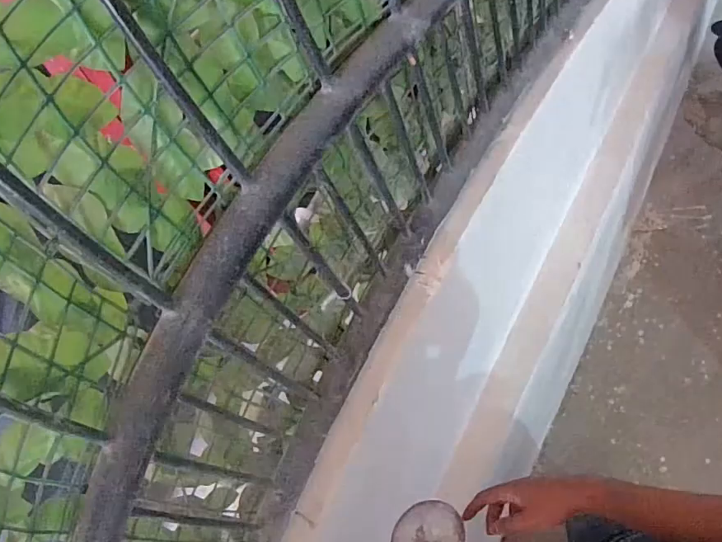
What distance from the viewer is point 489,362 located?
0.888m

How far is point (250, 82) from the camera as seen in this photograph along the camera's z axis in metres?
0.373

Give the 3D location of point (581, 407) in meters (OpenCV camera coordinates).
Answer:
(0.671, 0.420, 1.414)

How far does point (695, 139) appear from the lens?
5.480ft

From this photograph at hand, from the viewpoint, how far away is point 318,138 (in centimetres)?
41.0

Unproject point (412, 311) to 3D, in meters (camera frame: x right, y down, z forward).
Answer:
(0.064, 0.049, 0.616)

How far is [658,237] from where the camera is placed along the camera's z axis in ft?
5.146

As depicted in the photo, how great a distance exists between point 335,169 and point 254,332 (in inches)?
7.25

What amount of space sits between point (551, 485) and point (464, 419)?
383mm

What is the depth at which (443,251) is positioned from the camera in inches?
25.28

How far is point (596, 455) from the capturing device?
1.334 m

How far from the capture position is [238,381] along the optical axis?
49.7 centimetres

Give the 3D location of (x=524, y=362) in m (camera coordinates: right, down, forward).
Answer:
(0.308, 0.174, 0.913)

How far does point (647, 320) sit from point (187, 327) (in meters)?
1.517

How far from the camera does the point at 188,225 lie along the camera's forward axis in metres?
0.383
